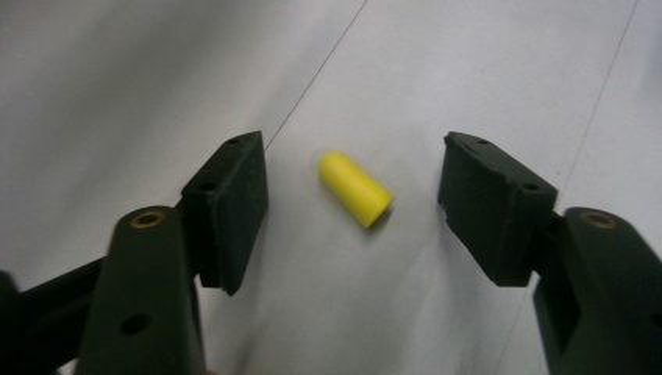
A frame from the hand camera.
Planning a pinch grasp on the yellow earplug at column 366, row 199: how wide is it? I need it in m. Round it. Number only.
0.01
